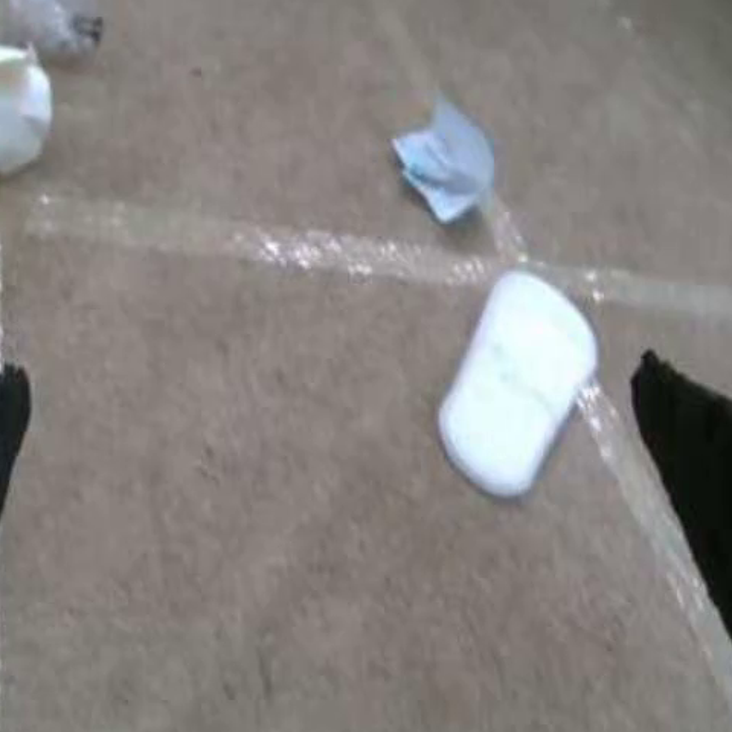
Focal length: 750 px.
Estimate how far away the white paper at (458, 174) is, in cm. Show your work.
Real span ≈ 9.4 cm
Endpoints: (425, 130), (479, 202)
Apparent span = sqrt((479 - 425)^2 + (202 - 130)^2) = 90 px
Depth = focal length * real span / apparent span = 750 * 9.4 / 90 = 78.3 cm
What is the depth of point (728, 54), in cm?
151.6
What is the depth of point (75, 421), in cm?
49.6
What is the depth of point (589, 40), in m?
1.287
